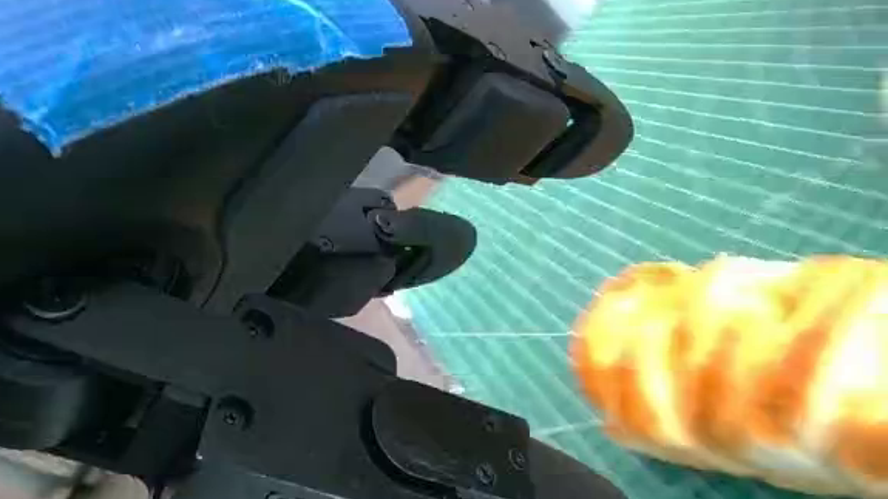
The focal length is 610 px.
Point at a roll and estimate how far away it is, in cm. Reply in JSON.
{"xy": [734, 363], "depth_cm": 14.7}
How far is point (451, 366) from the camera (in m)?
0.32
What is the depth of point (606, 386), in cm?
17.8
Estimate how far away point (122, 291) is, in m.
0.06
